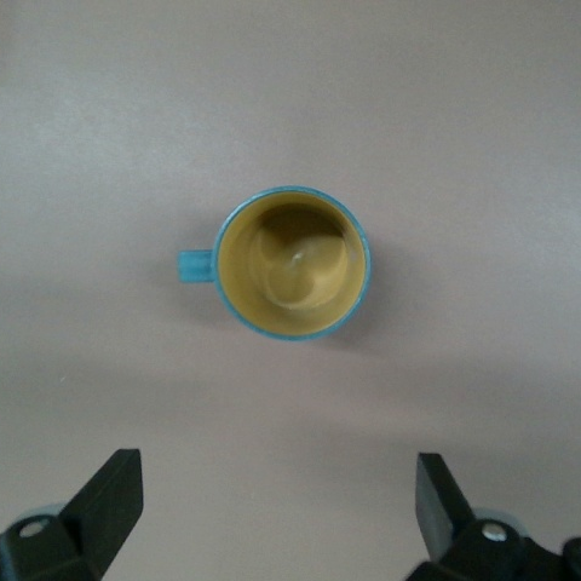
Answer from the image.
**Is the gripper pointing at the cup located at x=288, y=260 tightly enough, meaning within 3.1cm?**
No.

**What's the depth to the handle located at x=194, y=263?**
Approximately 29.8cm.

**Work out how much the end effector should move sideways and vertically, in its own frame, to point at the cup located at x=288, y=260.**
Left 0.6cm, up 6.2cm.

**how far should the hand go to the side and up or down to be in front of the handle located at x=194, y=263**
Left 6.4cm, up 6.2cm.

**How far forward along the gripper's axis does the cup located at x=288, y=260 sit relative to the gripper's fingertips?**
Approximately 18.6cm.

